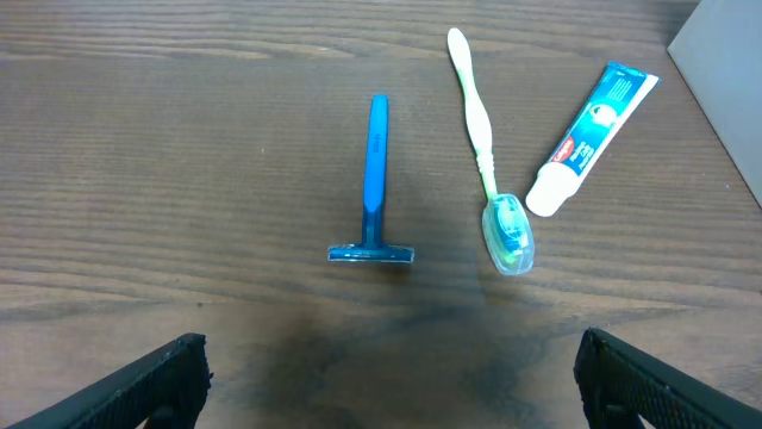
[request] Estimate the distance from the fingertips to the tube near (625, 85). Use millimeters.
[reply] 240 mm
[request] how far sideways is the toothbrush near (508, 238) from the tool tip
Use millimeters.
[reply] 60 mm to the right
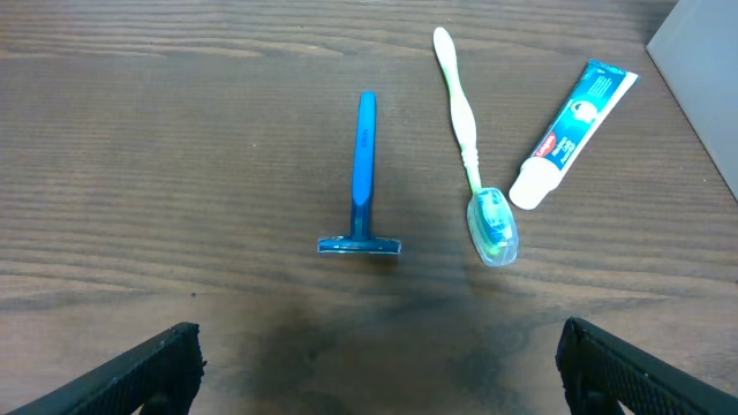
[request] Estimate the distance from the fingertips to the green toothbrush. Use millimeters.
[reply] 109 mm
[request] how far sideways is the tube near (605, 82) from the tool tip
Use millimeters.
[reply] 152 mm to the right
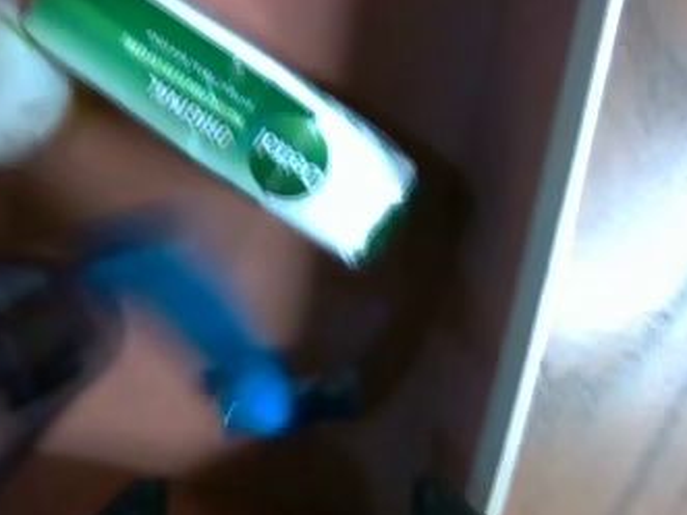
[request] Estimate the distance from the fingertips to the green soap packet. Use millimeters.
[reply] 86 mm
